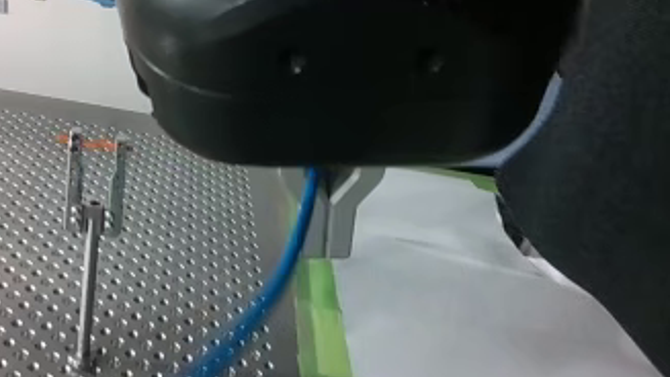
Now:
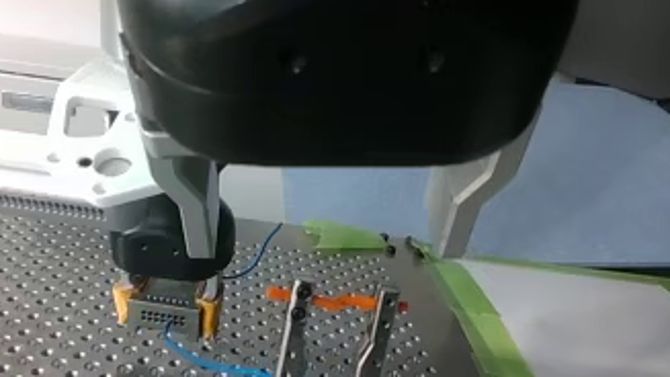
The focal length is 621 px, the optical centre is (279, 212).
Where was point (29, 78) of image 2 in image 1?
out of view
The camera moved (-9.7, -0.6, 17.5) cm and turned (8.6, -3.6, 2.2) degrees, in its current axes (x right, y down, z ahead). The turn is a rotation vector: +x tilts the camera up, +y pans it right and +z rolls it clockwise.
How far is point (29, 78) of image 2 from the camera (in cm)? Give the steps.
Same point in image 1: out of view, so can't triangulate
Estimated depth ≈ 102.8 cm
